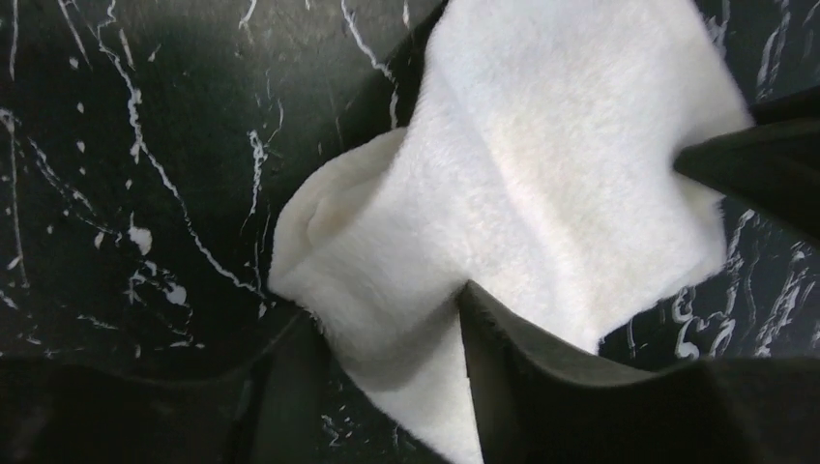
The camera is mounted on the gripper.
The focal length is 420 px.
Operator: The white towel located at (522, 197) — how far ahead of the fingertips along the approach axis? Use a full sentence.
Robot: Along the tool axis, the white towel located at (522, 197) sits beyond the tool tip by 3.1 cm.
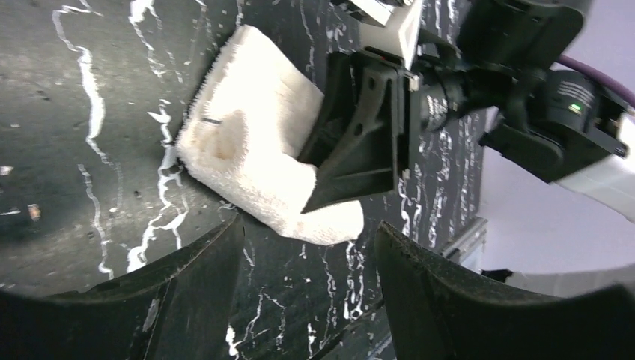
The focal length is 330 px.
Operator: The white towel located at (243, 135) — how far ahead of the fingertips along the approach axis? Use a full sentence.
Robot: Along the tool axis, the white towel located at (243, 135) sits beyond the tool tip by 8.4 cm.
